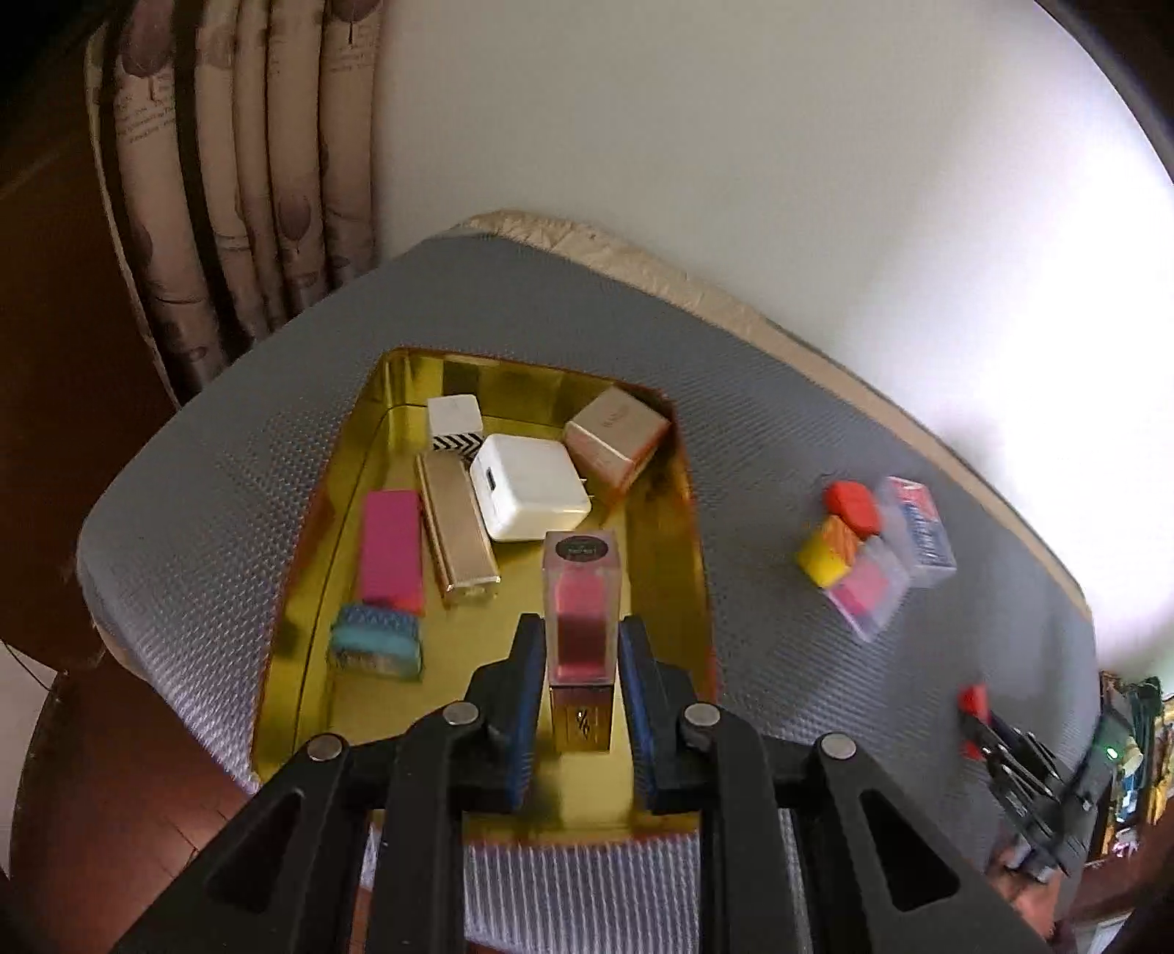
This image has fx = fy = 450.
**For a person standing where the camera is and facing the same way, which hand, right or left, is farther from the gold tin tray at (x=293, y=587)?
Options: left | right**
right

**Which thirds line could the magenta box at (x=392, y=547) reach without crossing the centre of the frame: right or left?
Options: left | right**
left

